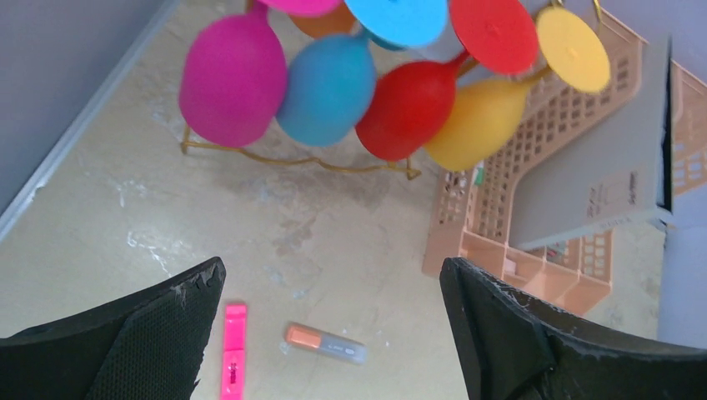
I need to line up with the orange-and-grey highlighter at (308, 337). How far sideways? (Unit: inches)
Left: 2.3 inches.
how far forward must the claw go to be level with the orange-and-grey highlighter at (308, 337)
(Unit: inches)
4.2 inches.
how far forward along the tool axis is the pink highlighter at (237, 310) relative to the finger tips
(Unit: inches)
4.8 inches.
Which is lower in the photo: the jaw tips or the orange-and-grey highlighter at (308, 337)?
The orange-and-grey highlighter at (308, 337).
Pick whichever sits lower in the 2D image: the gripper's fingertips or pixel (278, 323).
Pixel (278, 323).
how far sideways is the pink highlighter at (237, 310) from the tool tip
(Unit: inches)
Left: 5.7 inches.
